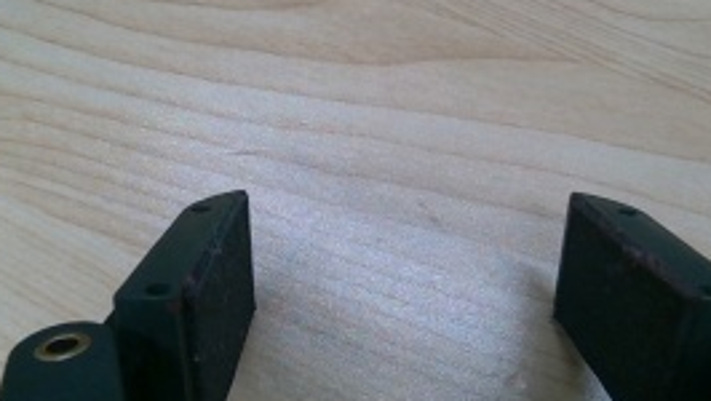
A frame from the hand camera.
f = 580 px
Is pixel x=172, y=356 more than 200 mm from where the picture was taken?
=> no
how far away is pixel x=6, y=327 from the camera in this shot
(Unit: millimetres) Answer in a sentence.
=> The camera sees pixel x=6, y=327 at a depth of 105 mm.
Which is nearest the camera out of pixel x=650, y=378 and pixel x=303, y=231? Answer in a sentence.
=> Between pixel x=650, y=378 and pixel x=303, y=231, the one that comes first in depth is pixel x=650, y=378.
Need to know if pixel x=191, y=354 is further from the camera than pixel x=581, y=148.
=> no
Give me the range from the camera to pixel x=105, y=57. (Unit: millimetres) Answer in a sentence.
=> Measured from the camera, pixel x=105, y=57 is 139 mm away.
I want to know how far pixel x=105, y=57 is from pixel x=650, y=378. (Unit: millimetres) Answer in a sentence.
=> A string stretched from pixel x=105, y=57 to pixel x=650, y=378 would measure 130 mm.
